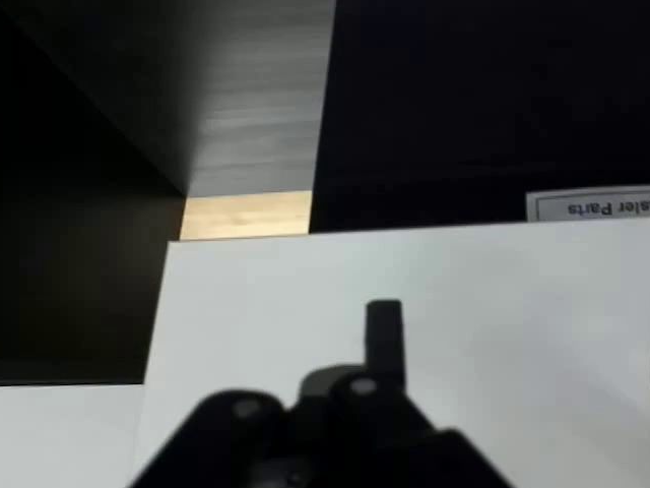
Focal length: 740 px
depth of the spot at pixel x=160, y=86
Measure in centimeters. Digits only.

81.5

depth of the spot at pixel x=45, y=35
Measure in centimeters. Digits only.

75.7

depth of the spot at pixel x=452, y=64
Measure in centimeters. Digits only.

42.4

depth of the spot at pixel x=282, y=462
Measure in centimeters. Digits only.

11.3

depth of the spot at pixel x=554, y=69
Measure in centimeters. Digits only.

40.5

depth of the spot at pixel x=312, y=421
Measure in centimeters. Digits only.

12.1

